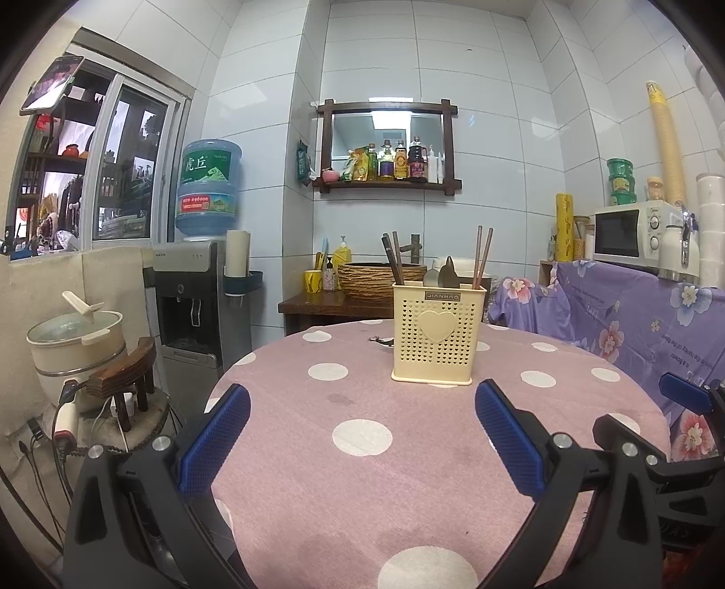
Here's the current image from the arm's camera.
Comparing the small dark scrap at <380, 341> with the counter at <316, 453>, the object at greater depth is the small dark scrap.
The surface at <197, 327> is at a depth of 92 centimetres.
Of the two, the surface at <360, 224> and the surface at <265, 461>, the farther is the surface at <360, 224>.
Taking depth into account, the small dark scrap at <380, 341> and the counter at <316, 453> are 39 centimetres apart.
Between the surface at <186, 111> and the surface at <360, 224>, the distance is 112 centimetres.
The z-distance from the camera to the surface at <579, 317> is 92 centimetres.
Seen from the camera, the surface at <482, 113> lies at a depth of 122 centimetres.
